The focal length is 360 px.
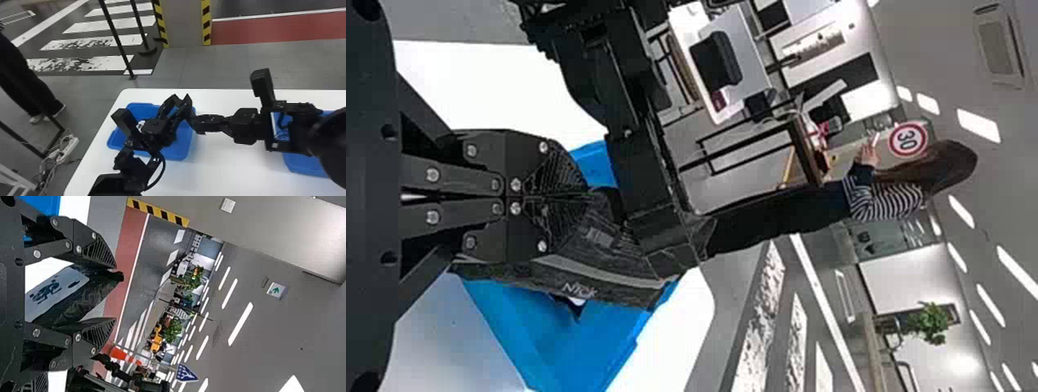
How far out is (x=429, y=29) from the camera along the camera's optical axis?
4.406 ft

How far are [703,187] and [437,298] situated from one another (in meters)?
2.572

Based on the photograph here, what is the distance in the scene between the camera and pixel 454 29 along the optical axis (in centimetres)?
143.2

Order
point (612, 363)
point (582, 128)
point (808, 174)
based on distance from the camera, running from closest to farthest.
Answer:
point (612, 363)
point (582, 128)
point (808, 174)

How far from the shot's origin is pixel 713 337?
7.497ft

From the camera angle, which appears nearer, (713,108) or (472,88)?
(472,88)

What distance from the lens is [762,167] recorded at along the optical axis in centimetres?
459.8

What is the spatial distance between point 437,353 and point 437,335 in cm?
1.5

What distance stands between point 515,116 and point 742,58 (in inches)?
46.61

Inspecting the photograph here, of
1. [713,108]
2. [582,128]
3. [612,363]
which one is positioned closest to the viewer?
[612,363]

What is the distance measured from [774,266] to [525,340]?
3.750 m

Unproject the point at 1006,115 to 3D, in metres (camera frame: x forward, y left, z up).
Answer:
(3.818, -3.354, 0.861)

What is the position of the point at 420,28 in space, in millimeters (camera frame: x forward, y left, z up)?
(1312, 1036, 619)

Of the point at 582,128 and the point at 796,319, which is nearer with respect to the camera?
the point at 582,128

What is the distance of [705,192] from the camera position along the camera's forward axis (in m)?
2.859

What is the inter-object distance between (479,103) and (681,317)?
0.468 meters

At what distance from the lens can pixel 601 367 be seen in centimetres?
37.6

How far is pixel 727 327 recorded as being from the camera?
8.118ft

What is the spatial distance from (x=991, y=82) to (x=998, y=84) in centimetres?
12.2

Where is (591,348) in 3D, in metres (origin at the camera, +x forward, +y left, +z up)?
(0.407, 0.122, -0.178)

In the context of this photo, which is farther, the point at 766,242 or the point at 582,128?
the point at 766,242

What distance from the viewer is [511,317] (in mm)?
311

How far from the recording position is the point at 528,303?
0.394 meters
